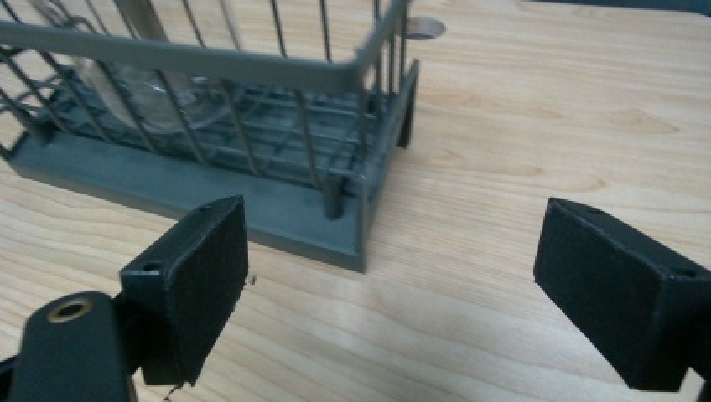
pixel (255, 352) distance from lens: 6.0 inches.
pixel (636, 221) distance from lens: 7.3 inches.
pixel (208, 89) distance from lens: 6.8 inches.
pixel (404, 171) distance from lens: 8.6 inches.
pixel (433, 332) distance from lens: 6.1 inches.
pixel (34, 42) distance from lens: 5.7 inches.
